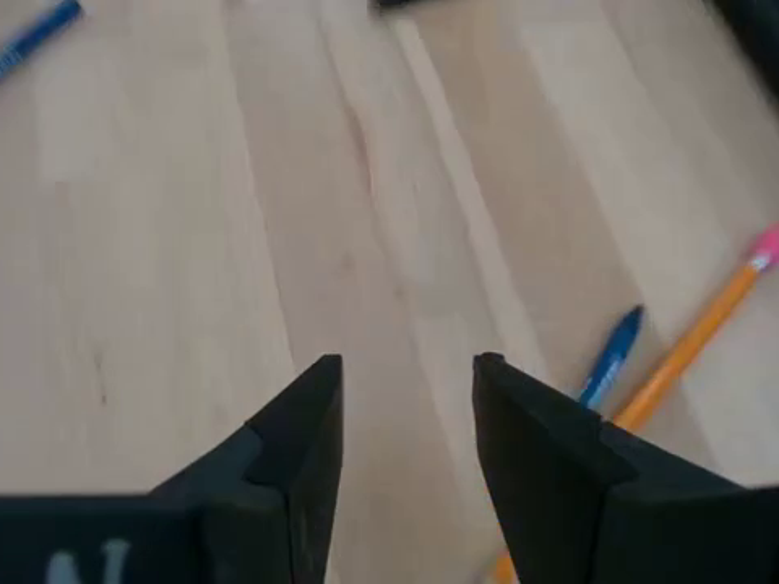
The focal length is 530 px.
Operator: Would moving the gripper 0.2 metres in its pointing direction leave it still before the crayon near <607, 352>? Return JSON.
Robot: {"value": false}
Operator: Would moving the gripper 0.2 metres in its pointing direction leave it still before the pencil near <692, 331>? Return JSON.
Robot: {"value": false}
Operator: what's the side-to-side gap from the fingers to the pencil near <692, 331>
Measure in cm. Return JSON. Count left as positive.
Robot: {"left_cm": -11.6}
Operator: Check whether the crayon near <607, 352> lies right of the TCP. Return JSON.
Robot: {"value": true}
